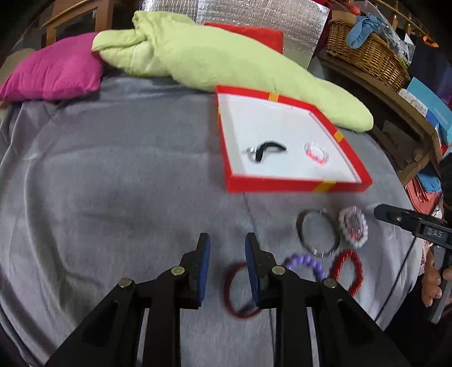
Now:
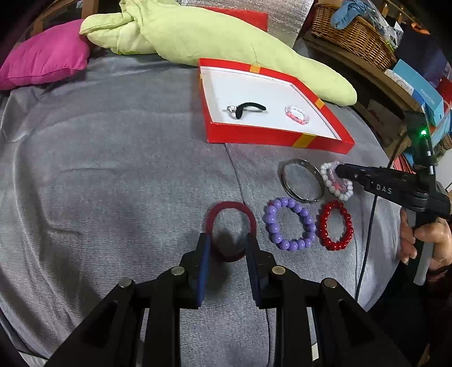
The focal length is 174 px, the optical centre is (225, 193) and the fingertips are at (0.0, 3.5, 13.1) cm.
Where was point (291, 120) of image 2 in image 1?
[311, 160]
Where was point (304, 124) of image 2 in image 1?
[324, 164]
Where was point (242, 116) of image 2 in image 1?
[262, 158]
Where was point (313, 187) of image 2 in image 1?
[328, 238]
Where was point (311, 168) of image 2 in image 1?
[328, 217]
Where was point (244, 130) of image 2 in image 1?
[265, 182]
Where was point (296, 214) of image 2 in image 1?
[311, 271]
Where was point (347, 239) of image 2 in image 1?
[356, 287]
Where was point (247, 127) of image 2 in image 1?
[268, 179]
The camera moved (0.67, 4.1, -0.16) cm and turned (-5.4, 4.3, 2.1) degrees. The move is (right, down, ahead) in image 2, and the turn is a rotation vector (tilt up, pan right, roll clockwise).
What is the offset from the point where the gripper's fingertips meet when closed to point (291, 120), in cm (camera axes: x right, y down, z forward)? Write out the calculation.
Match in image 1: (311, 160)
Lens distortion: too large to triangulate
Depth by eye: about 26.6 cm
Right of the camera: about 11.4 cm
Down from the camera: about -12.7 cm
From the fingertips = (right, down, depth) - fingertips = (11.4, -12.7, 26.6) - (0.0, 3.5, 13.1) = (11.4, -16.2, 13.5) cm
Would the fingertips close on that exact spot? no
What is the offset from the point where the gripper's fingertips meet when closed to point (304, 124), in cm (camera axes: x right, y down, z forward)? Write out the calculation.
Match in image 1: (324, 164)
Lens distortion: too large to triangulate
Depth by eye: about 26.9 cm
Right of the camera: about 14.2 cm
Down from the camera: about -12.4 cm
From the fingertips = (right, down, depth) - fingertips = (14.2, -12.4, 26.9) - (0.0, 3.5, 13.1) = (14.2, -15.9, 13.8) cm
Would the fingertips close on that exact spot? no
